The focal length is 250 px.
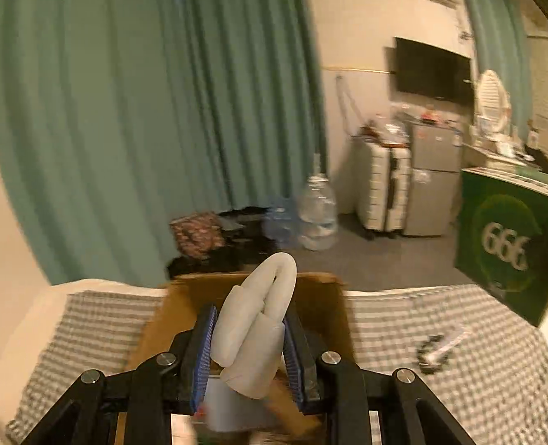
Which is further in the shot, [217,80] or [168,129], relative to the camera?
[217,80]

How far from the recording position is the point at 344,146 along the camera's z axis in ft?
5.853

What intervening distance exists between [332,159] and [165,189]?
120.6 centimetres

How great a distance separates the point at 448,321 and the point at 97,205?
1088mm

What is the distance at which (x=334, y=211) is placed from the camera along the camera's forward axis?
1528mm

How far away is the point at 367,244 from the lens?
160.8 cm

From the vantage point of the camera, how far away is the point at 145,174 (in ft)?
3.702

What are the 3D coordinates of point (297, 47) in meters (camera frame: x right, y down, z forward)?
(0.204, -1.253, 1.492)

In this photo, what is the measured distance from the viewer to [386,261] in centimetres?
145.0

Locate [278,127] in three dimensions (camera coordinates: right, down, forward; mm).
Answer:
(45, -713, 1823)

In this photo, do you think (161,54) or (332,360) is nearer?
(332,360)

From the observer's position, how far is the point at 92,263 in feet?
2.412

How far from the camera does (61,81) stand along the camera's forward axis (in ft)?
1.718

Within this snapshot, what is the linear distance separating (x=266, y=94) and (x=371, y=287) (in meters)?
1.470

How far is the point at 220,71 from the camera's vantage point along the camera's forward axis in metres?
1.624

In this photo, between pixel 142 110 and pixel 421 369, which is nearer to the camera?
pixel 421 369

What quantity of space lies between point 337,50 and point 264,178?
117.6 centimetres

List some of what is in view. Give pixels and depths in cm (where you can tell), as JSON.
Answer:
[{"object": "open carton", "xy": [338, 315], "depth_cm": 28.6}, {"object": "white clip", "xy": [256, 331], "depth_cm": 9.9}, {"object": "bed", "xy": [462, 376]}]
